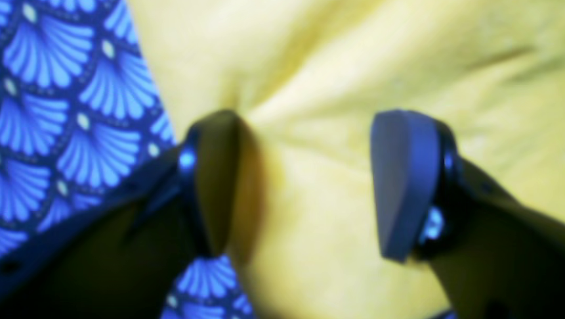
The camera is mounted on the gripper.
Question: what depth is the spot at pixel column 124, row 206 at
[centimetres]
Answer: About 7.5 centimetres.

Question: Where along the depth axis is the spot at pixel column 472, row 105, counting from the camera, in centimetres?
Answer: About 11.9 centimetres.

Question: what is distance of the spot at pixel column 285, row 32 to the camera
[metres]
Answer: About 0.118 metres.

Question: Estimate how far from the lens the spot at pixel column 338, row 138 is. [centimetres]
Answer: About 12.7 centimetres.

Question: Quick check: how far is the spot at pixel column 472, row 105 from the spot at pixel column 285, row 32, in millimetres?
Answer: About 69 millimetres.

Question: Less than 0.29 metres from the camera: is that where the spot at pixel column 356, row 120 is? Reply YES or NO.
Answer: YES.

